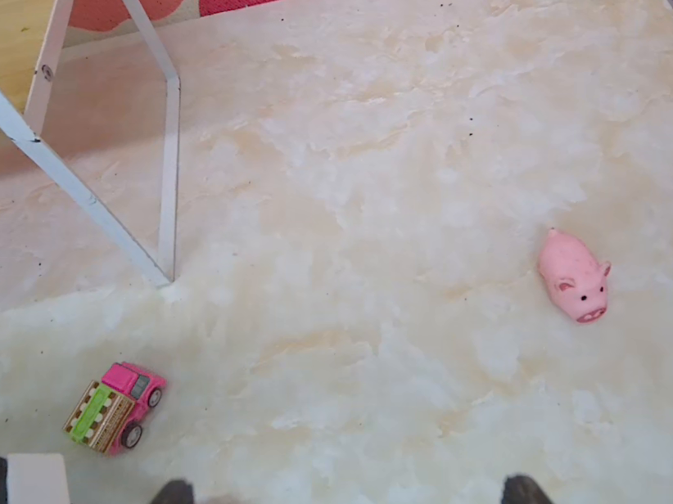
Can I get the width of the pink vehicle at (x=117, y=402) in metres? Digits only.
0.035
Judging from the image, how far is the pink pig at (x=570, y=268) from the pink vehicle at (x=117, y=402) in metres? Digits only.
0.263
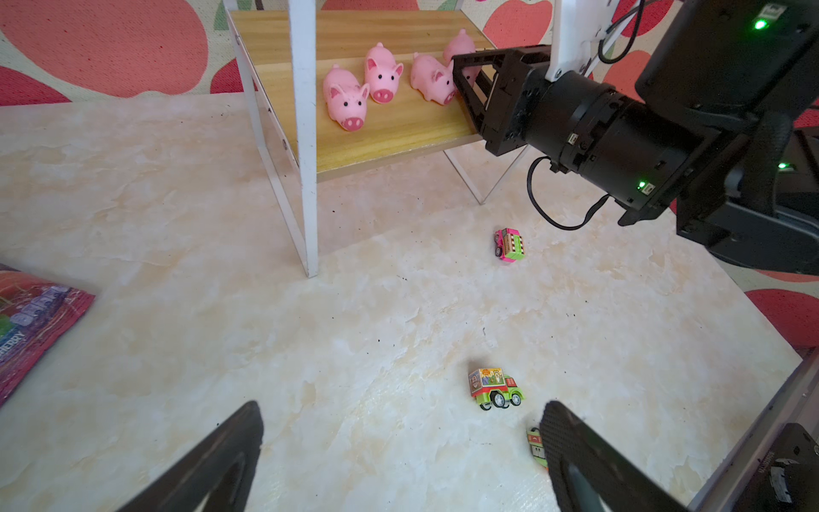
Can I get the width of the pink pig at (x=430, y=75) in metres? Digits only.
0.042
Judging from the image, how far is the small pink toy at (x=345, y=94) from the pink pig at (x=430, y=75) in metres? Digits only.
0.091
